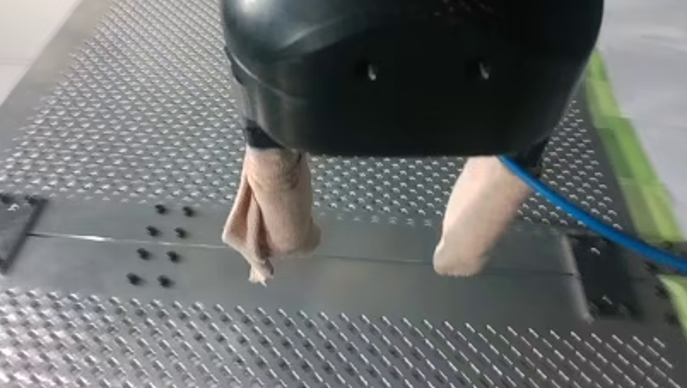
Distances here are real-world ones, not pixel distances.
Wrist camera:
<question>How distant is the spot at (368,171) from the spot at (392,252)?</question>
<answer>around 12.1 cm</answer>
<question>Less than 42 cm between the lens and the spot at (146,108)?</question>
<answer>no</answer>
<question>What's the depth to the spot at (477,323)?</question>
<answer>around 49.2 cm</answer>
